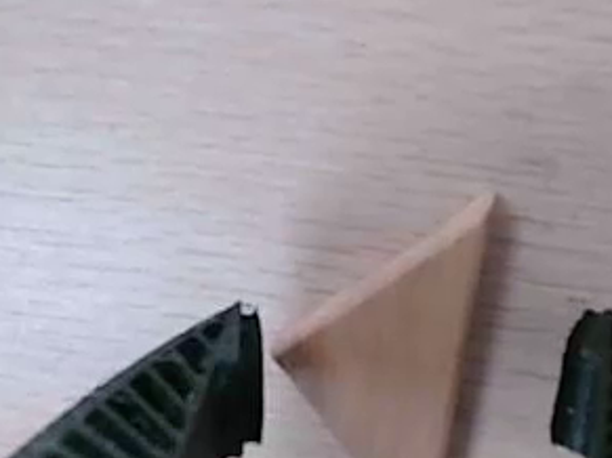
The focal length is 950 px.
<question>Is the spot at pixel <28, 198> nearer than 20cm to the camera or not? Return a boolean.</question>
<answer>True</answer>
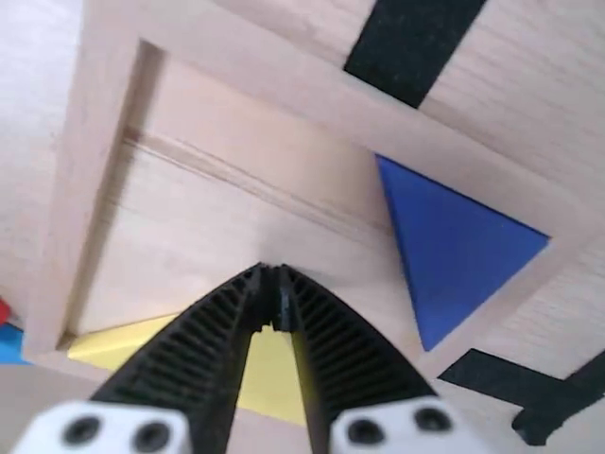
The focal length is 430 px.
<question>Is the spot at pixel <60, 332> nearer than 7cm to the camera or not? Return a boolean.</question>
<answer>False</answer>
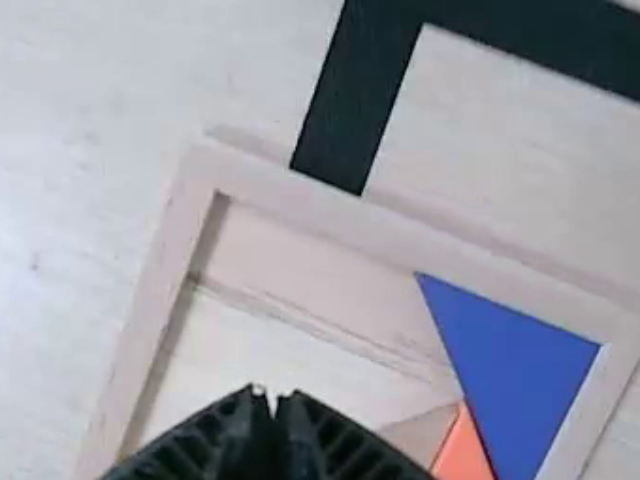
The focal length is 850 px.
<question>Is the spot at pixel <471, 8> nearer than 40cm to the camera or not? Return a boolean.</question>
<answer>True</answer>
